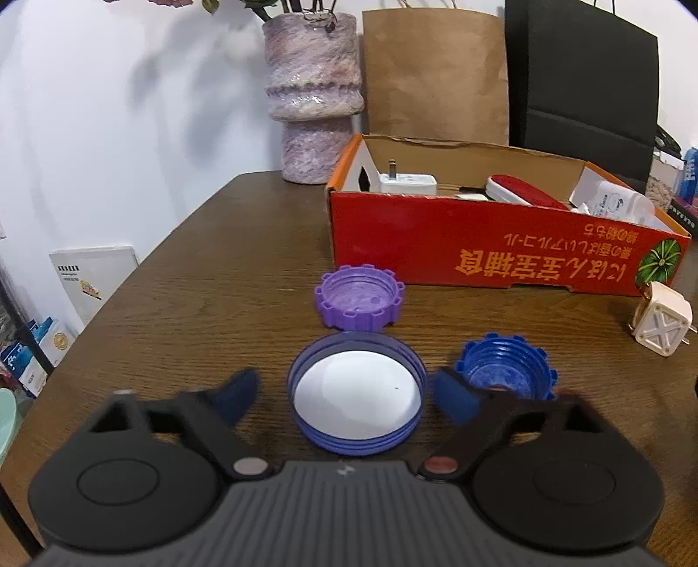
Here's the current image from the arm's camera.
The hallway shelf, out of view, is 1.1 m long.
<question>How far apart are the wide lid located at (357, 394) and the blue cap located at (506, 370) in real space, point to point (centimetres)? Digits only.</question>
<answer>7.7</answer>
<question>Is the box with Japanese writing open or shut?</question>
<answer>It is open at the top.</answer>
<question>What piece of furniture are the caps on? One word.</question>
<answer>Table</answer>
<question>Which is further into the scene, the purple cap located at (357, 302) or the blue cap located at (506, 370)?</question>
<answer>purple cap</answer>
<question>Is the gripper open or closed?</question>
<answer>It's open.</answer>
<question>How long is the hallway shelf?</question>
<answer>1.1 m long</answer>
